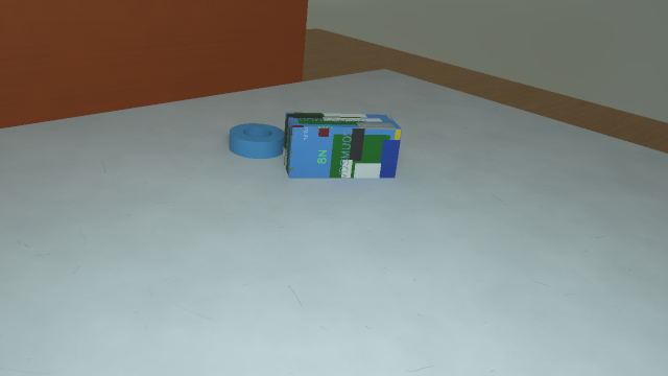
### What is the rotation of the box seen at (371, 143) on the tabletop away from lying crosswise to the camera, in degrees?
13 degrees

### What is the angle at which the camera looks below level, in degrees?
24 degrees

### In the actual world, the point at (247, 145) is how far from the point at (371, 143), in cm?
13 centimeters

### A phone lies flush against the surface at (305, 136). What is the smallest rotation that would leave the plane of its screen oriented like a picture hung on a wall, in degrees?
0 degrees

